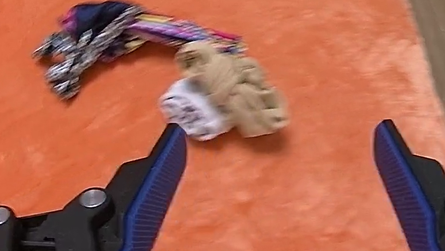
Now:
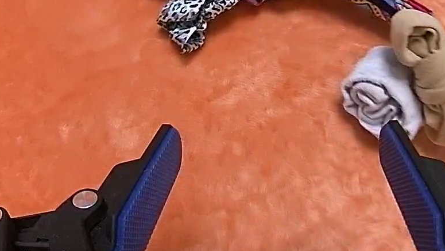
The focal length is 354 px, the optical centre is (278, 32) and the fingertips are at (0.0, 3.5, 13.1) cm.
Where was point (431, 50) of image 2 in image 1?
[201, 66]
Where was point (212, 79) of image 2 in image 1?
[84, 114]
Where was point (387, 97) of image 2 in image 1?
[185, 106]
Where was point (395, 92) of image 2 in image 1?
[193, 102]
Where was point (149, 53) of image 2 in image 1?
[45, 104]
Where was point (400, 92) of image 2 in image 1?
[198, 101]
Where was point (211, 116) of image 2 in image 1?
[84, 138]
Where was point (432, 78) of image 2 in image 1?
[206, 86]
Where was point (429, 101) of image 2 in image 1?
[216, 103]
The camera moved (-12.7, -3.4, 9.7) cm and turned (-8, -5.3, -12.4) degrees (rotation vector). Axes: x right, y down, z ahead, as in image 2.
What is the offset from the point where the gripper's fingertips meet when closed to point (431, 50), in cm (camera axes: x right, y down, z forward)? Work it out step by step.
In image 1: (201, 66)
Lens distortion: significant, but it mostly cancels in the depth
With the camera's turn undone = (201, 66) rotated by (8, 5.3, 12.4) degrees = (234, 3)
Shift in x = 234 - 431 = -197 px
Pixels from centre = 234 - 278 = -44 px
Depth = (focal length * move right - pixels from centre * move ahead) / shift = (354 * (-12.7) - (-44) * 9.7) / (-197) = (-4495.8 - (-426.8)) / (-197) = -4069 / (-197) = 20.7 cm
Right of the camera: about 9.6 cm
Down from the camera: about 1.1 cm
Offset = (right, down, depth) - fingertips = (9.6, 1.1, 20.7) - (0.0, 3.5, 13.1) = (9.6, -2.4, 7.6) cm
Between the fingers? no
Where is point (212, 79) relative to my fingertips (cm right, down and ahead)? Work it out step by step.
In image 1: (84, 114)
Lens distortion: too large to triangulate
Depth by eye: about 22.9 cm
Right of the camera = (x - centre x) * depth / focal length = (212 - 278) * 22.9 / 354 = -4.3 cm
Down from the camera = (y - centre y) * depth / focal length = (79 - 32) * 22.9 / 354 = 3.0 cm
Offset = (right, down, depth) - fingertips = (-4.3, 3.0, 22.9) - (0.0, 3.5, 13.1) = (-4.3, -0.5, 9.8) cm
Between the fingers? no
